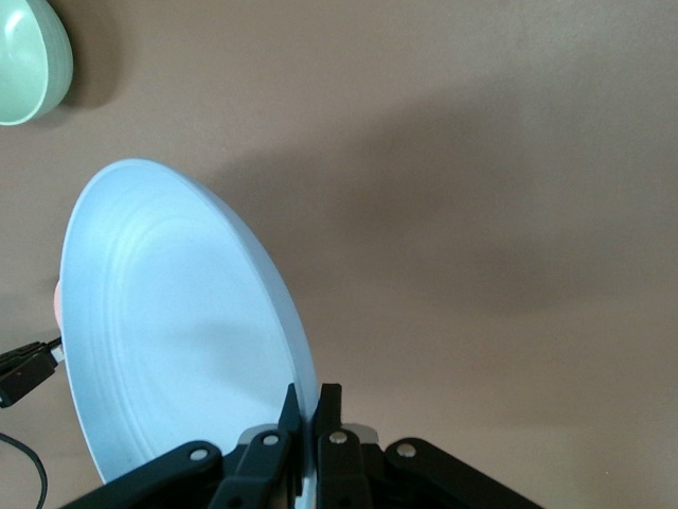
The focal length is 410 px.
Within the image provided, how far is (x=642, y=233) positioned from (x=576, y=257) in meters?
0.051

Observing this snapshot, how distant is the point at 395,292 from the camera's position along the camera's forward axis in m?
0.411

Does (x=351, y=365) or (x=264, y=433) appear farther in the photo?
(x=351, y=365)

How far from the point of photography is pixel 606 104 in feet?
0.999

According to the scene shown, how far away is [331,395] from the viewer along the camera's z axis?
148 mm

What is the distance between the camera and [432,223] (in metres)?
0.374

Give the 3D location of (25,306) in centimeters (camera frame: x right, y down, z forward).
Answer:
(-42.3, 6.8, 54.4)

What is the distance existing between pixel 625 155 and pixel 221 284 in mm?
314

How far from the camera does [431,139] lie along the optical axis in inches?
13.66

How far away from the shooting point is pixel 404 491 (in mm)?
104

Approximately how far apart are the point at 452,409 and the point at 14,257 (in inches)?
22.24

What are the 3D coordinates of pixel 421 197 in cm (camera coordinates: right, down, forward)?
(7.1, -5.2, 36.8)

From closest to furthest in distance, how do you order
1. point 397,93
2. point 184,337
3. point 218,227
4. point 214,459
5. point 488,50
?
1. point 214,459
2. point 218,227
3. point 184,337
4. point 488,50
5. point 397,93

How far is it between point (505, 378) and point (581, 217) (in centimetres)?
17.6

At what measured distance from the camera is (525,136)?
12.88 inches

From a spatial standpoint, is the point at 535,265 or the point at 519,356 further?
the point at 519,356

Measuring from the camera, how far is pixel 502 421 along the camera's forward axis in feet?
1.432

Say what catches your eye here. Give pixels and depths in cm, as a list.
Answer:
- blue plate (171,330): 22.1 cm
